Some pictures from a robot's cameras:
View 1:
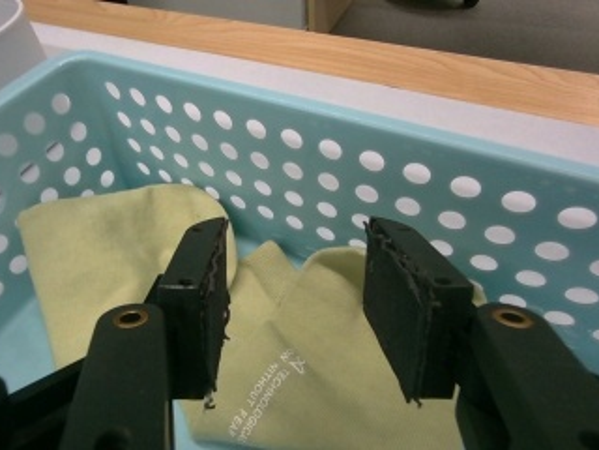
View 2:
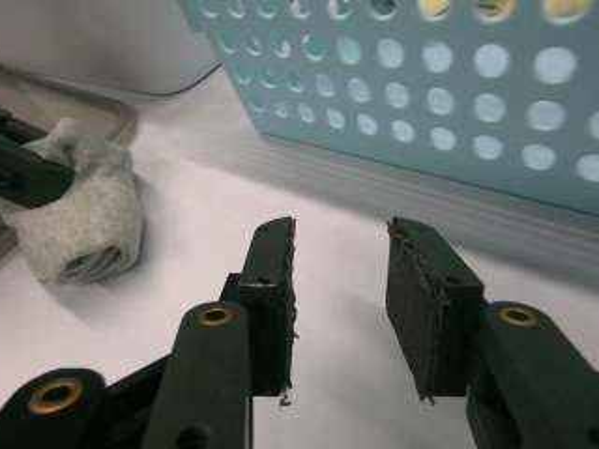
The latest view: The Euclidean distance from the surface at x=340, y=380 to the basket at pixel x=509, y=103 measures 9.3cm.
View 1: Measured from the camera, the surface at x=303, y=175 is 15.8cm away.
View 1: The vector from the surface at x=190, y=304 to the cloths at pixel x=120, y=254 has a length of 11.6cm.
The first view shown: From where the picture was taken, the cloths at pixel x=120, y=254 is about 17.1cm away.
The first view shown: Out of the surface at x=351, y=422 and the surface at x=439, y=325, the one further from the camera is the surface at x=351, y=422.
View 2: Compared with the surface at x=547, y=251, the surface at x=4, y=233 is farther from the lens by 8.6cm.
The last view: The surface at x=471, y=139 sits 13.0cm from the camera.
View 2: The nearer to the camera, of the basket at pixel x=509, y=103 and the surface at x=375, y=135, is the basket at pixel x=509, y=103.
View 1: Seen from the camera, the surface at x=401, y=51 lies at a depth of 34.6cm.
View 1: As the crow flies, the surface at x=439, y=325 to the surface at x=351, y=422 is 7.2cm.
